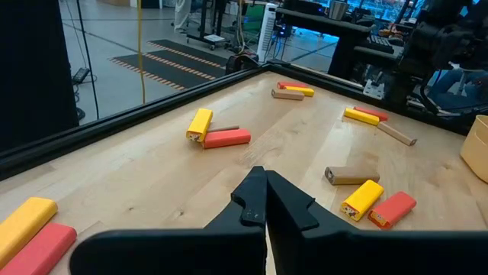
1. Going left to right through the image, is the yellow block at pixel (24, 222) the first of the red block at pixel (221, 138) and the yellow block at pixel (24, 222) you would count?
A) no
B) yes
B)
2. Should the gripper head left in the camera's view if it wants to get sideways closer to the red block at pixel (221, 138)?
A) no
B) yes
B)
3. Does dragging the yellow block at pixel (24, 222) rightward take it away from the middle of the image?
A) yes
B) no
B)
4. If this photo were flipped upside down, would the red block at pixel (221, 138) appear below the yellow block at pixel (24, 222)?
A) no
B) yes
B)
